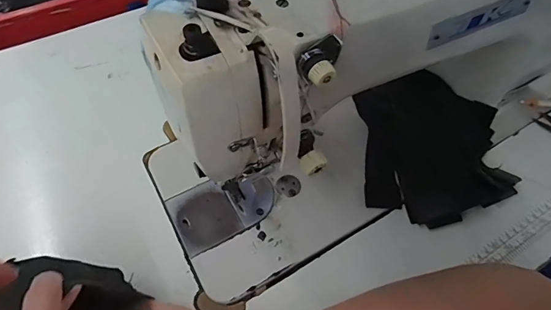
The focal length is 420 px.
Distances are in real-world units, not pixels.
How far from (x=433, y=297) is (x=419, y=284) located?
2.0 centimetres

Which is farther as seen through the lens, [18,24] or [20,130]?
[18,24]

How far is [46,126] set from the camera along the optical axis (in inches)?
19.06

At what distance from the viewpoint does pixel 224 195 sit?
1.366ft

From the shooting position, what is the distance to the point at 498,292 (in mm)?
288

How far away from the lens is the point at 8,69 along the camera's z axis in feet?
1.673

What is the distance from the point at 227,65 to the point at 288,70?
1.69 inches

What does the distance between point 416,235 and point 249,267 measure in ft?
0.523

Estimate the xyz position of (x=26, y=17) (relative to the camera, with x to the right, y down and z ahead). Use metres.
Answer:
(-0.620, -0.344, 1.029)

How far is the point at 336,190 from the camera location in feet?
1.404

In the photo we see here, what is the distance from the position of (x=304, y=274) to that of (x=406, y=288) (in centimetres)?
9.4

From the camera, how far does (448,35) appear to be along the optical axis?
28.8 cm

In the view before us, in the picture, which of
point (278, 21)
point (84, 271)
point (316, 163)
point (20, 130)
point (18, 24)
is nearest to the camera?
point (278, 21)

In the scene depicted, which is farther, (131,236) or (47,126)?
(47,126)

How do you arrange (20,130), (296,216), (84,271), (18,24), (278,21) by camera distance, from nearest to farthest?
(278,21) → (84,271) → (296,216) → (20,130) → (18,24)

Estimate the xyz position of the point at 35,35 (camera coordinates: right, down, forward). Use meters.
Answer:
(-0.604, -0.303, 1.043)

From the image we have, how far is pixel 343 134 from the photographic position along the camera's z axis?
1.531 feet

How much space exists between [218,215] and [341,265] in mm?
123

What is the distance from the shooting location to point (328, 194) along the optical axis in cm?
42.7

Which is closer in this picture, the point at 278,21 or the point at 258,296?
the point at 278,21

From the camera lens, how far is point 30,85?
0.503 meters

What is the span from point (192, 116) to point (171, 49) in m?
0.038

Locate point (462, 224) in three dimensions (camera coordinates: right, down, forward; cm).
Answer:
(18.0, 6.6, 40.2)
